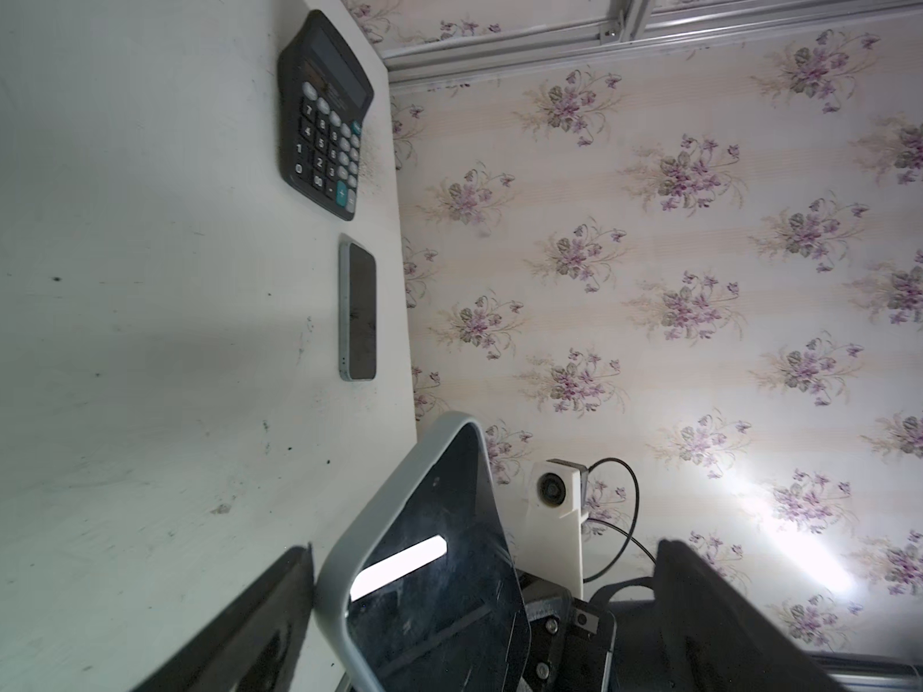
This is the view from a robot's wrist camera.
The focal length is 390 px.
Best lateral move for the gripper to clear the black calculator: right.
Vertical direction of the black calculator from the phone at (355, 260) in the frame: up
The gripper backs away from the phone by moving to the right.
